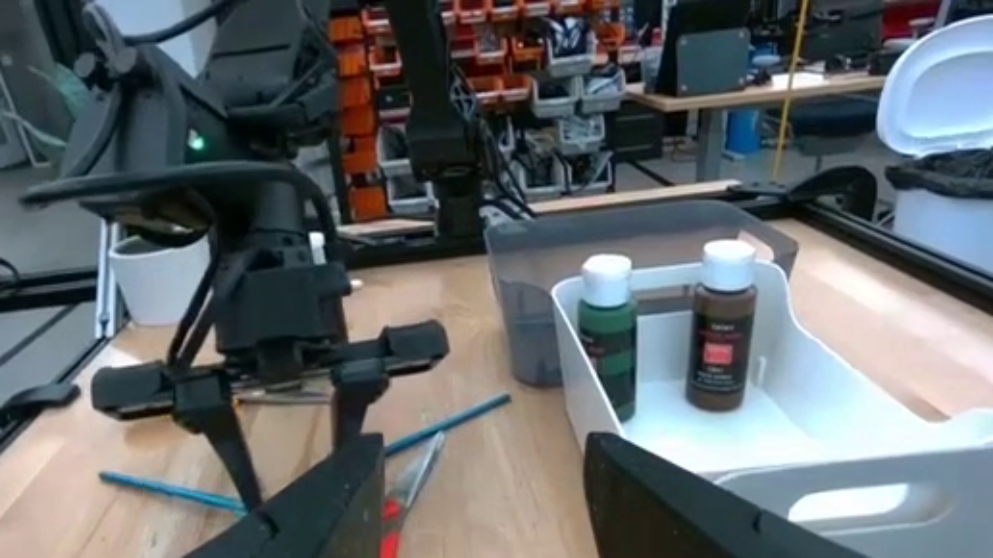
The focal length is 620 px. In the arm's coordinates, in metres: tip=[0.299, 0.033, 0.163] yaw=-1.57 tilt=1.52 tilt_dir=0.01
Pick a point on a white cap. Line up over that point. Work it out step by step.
White cap: at (605, 268)
Where the gripper would land: below the picture
Error right in the picture ≈ 0.088 m
Error up in the picture ≈ 0.246 m
Picture right, in the arm's axes = (cos(yaw), sin(yaw)) = (cos(-1.57), sin(-1.57)) = (0.001, -1.000)
Picture up, in the arm's axes = (-sin(yaw), cos(yaw)) = (1.000, 0.001)
Move = error right × picture right + error up × picture up = 0.088 × (0.001, -1.000) + 0.246 × (1.000, 0.001) = (0.246, -0.088) m
Target = tip + move = (0.299, 0.033) + (0.246, -0.088) = (0.545, -0.055) m
Distance to move = √(0.246² + (-0.088)²) = 0.261 m
Already lined up (within 0.02 m)? 0.261 ≥ 0.02, so no
